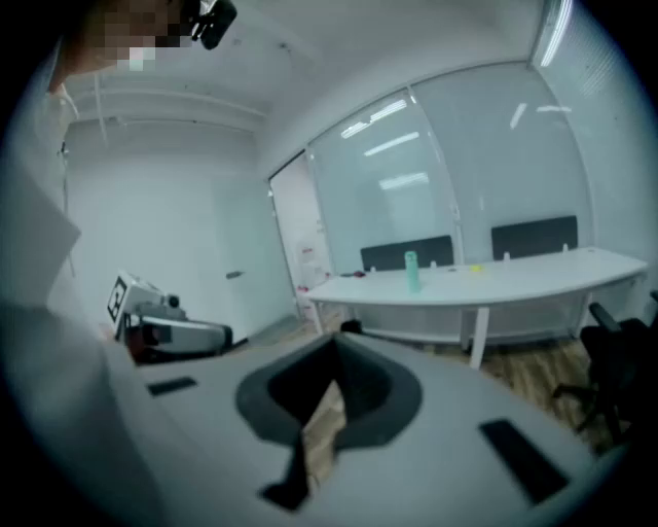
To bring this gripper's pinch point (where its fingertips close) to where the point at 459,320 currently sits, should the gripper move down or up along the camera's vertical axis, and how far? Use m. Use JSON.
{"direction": "down", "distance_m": 0.493}

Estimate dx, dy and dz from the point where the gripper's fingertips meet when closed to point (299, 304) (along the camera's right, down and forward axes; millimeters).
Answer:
(-519, 686, 2353)

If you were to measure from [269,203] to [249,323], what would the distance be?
1796 mm

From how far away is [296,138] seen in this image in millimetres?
1736

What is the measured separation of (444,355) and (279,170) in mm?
3019

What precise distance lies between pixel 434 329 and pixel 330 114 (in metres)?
2.524

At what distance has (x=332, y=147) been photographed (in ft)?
4.864

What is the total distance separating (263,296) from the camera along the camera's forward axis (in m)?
2.027

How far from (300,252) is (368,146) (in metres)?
2.157

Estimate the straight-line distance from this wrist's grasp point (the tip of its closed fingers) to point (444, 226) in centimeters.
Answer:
131.8

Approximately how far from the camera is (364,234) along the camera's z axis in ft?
4.825

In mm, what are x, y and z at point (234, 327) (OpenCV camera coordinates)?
(-1257, 891, 1724)

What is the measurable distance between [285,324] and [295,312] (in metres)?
0.257

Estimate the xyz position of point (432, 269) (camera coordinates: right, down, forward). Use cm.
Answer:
(80.7, 7.9, 111.4)

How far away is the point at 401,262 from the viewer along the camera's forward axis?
50.14 inches

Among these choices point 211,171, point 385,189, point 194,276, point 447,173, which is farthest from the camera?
point 211,171

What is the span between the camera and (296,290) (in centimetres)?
254.2

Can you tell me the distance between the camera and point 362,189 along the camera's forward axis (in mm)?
1392

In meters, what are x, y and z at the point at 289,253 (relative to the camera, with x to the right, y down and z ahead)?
(-0.776, -0.102, 2.779)

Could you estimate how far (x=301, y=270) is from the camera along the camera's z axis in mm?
2946

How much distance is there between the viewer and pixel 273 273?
2.190 metres

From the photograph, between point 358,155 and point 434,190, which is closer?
point 434,190

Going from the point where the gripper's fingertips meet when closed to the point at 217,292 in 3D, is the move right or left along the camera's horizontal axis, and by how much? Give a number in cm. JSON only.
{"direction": "left", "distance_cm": 140.8}

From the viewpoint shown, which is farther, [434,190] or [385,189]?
[385,189]

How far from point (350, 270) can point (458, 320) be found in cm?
115.8

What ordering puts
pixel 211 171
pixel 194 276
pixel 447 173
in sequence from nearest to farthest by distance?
1. pixel 447 173
2. pixel 194 276
3. pixel 211 171

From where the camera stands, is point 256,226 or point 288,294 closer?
point 256,226
